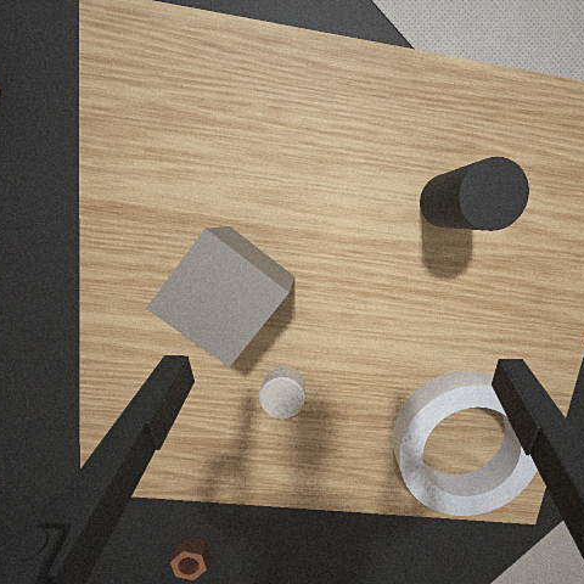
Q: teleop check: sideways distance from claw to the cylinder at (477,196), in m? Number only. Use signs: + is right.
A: 0.069
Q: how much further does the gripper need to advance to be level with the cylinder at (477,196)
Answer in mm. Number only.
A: 98
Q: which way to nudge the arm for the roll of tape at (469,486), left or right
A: right
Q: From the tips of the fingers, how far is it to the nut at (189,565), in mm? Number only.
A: 298
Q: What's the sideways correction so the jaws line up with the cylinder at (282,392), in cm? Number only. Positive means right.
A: -4.2
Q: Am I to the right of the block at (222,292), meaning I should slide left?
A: Yep
